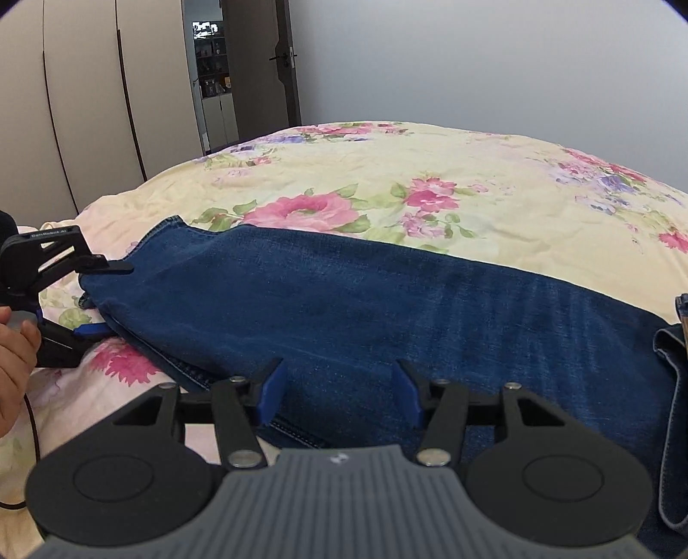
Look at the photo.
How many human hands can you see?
One
From the camera, how far is the jeans near column 365, row 302 (m)? Round it. Answer in JSON.
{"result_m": 0.22}
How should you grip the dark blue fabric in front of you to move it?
Pinch it firmly by an edge or seam and lift slowly so that it doesn't bunch up.
how far away is the door near column 286, row 61 from the camera in this shot
Use m. Round it. Answer in JSON.
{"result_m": 1.81}
Need depth of point column 330, row 101 from the camera. Use m. Round it. Answer in JSON.
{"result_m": 2.09}
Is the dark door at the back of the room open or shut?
Open
